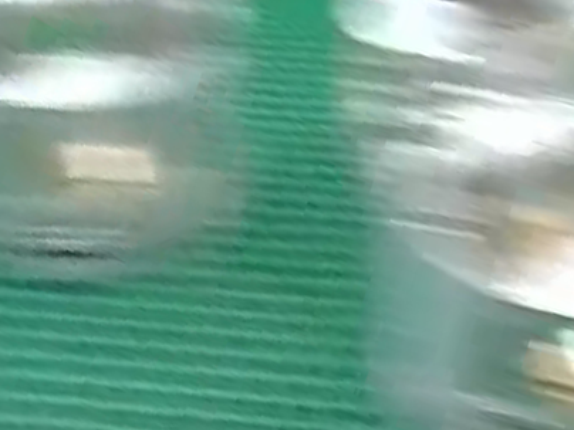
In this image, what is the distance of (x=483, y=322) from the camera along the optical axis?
1.153 ft

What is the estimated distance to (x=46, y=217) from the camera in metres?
0.437

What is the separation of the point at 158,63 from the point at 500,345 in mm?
179

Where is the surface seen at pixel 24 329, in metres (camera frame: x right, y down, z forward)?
(-0.101, 0.045, 0.436)

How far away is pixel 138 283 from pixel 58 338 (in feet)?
0.124

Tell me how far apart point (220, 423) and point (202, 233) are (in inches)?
3.34

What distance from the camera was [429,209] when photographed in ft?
1.291

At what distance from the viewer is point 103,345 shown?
0.432 metres

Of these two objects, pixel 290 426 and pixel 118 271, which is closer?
pixel 290 426

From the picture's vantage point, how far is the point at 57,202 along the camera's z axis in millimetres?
434

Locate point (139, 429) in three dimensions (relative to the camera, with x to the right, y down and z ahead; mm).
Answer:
(-52, 76, 396)

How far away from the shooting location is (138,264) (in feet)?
1.465

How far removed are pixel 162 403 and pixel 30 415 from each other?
0.047 meters

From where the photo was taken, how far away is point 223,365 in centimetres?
42.6

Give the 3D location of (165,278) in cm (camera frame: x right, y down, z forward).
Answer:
(-4.8, 2.6, 44.8)

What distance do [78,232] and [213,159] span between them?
60 millimetres

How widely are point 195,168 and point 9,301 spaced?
3.55 inches

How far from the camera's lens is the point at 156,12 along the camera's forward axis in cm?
44.2

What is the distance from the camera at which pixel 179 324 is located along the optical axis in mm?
440
